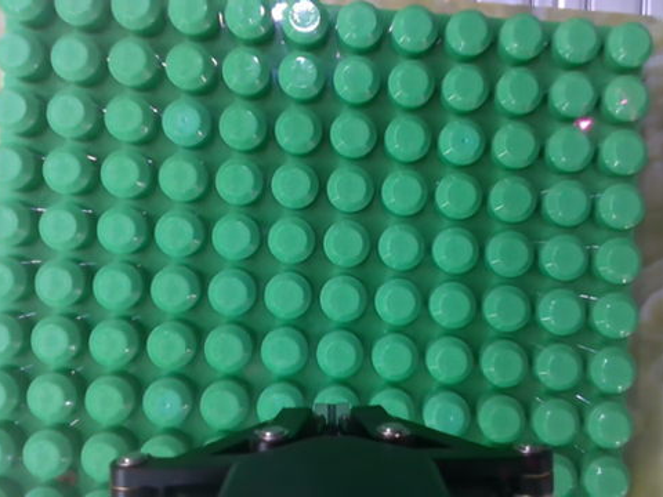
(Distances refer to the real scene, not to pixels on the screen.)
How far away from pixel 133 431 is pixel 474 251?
0.221 m

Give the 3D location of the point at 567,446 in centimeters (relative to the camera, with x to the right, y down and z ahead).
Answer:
(13.7, 11.6, 36.4)

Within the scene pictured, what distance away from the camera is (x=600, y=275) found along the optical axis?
14.29 inches

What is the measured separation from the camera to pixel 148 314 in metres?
0.362

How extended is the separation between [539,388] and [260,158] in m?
0.212

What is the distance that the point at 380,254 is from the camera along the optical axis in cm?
35.8

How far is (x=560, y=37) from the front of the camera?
0.363 meters

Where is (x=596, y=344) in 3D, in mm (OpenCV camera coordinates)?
(156, 57, 367)

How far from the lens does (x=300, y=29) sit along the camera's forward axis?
358 millimetres

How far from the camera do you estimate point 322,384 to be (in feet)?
1.185

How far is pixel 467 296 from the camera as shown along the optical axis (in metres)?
0.356

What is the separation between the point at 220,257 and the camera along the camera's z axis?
0.362m

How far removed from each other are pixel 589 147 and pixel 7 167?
331 mm

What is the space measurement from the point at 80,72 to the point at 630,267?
333mm

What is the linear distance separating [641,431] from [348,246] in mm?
245

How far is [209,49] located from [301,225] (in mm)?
117

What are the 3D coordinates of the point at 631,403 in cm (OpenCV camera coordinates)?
(20.4, 10.5, 42.2)

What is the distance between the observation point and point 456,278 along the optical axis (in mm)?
364
